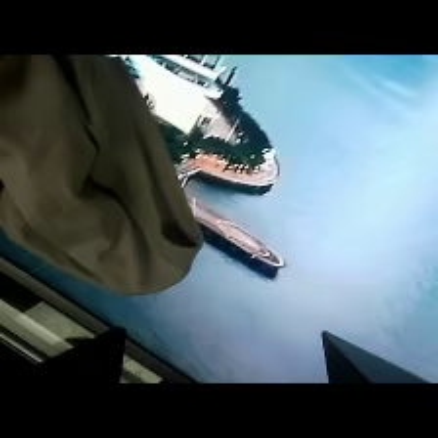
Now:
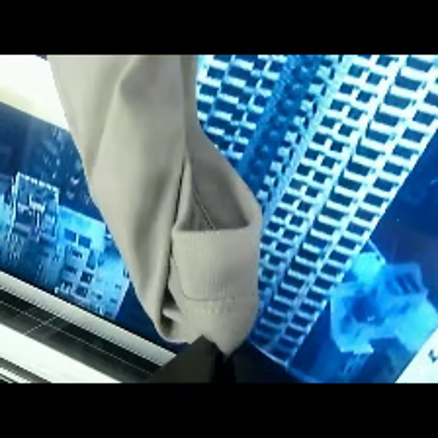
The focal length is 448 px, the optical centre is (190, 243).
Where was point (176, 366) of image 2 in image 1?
on the gripper
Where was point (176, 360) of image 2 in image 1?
on the gripper
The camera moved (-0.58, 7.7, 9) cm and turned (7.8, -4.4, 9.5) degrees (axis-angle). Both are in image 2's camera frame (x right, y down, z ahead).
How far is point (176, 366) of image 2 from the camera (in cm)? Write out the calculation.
Match in image 1: it moves with the camera, so can't triangulate
Depth: about 14.7 cm
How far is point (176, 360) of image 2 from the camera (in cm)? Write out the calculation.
Match in image 1: it moves with the camera, so can't triangulate
Depth: about 15.3 cm
